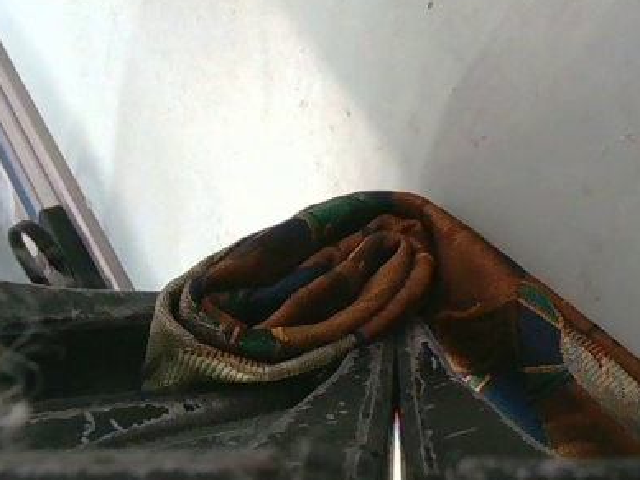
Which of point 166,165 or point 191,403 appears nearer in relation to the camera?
point 191,403

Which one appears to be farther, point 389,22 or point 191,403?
point 389,22

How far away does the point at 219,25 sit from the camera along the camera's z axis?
205mm

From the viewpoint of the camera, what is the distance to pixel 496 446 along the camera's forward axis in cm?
7.8

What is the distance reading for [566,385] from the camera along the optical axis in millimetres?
122

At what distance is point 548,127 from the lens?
0.123 meters

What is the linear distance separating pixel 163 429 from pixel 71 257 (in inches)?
10.42

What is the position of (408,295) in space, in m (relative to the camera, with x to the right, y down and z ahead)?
(0.017, 0.010, 0.130)

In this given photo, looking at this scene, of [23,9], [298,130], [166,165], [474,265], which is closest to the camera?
[474,265]

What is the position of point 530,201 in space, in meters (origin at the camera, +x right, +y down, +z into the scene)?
(0.040, -0.007, 0.131)

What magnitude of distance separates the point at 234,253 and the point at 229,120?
0.097 m

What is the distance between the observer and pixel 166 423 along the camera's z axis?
0.107 meters

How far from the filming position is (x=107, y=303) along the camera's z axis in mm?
119

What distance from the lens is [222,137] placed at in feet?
0.725

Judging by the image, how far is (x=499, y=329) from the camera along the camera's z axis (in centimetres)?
13.1

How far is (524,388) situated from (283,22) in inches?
4.23

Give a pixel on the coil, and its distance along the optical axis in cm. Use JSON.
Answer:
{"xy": [328, 278], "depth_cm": 12.8}

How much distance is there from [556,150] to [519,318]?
0.032 metres
